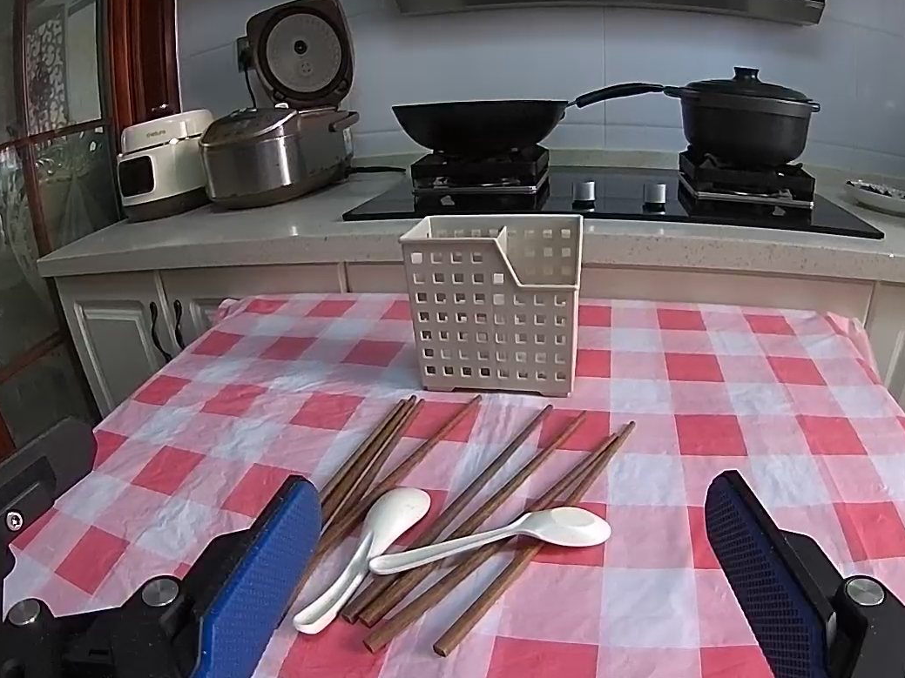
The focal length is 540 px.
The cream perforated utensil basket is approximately 5.6 in in width.
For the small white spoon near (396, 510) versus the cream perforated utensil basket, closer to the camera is the small white spoon.
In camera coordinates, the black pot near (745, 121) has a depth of 28.9 in.
